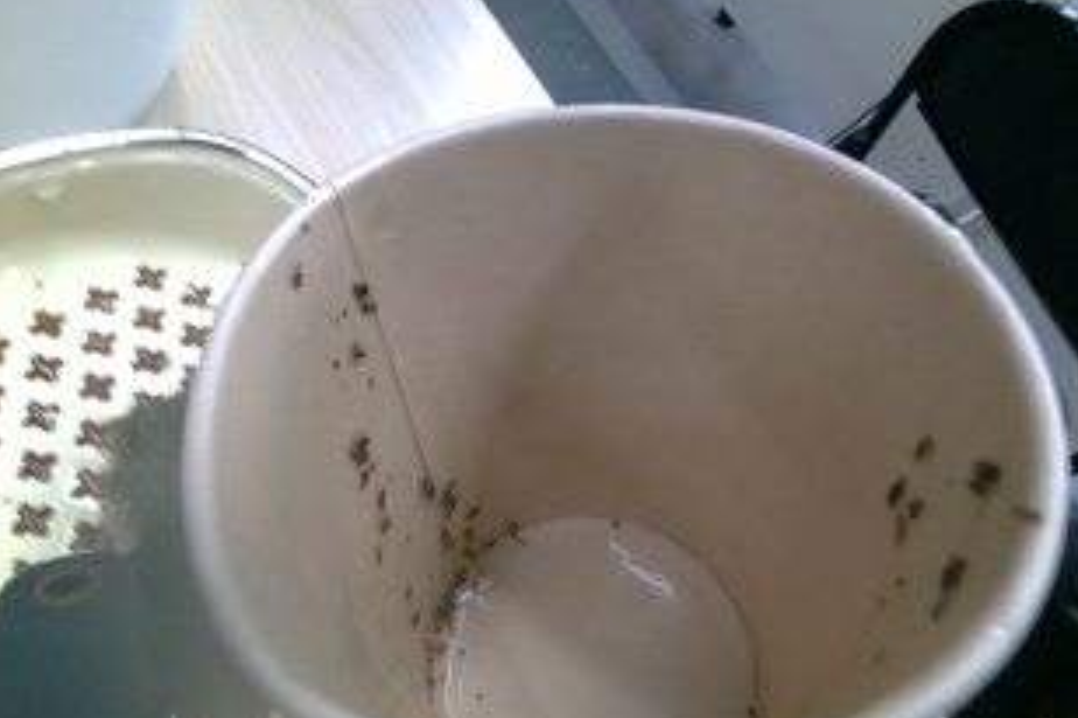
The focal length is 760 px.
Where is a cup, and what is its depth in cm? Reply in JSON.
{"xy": [743, 362], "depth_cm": 11.7}
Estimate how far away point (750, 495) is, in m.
0.14
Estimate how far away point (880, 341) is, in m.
0.09
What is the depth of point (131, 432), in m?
0.17
